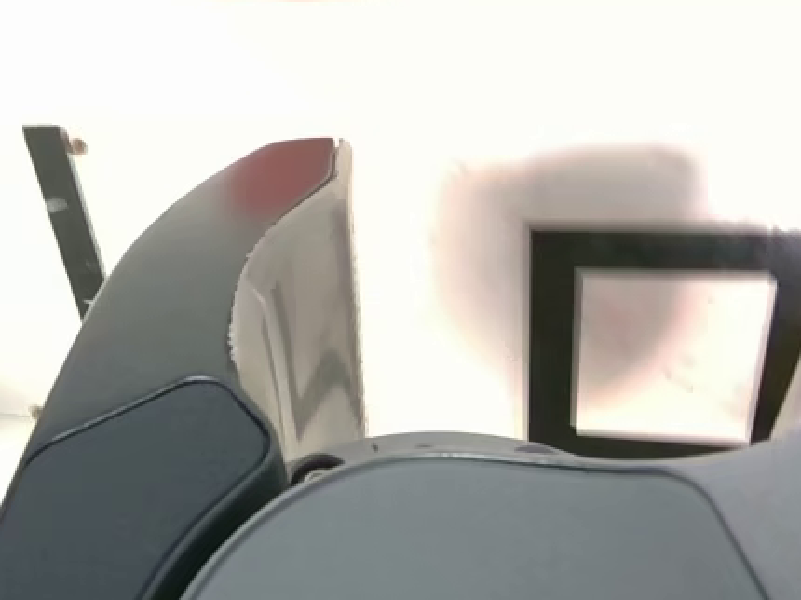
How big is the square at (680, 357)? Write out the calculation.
Real size: about 6.2 cm
Opposite edges: (577, 354), (762, 360)
Size in the image = sqrt((762 - 577)^2 + (360 - 354)^2) = 185 px
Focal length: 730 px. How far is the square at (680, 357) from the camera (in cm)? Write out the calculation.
Depth = focal length * real size / size in the image = 730 * 6.2 / 185 = 24.5 cm
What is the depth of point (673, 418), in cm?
26.9
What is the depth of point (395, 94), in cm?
24.2
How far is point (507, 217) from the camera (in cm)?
25.1
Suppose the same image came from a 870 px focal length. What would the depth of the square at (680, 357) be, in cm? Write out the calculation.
Depth = focal length * real size / size in the image = 870 * 6.2 / 185 = 29.2 cm
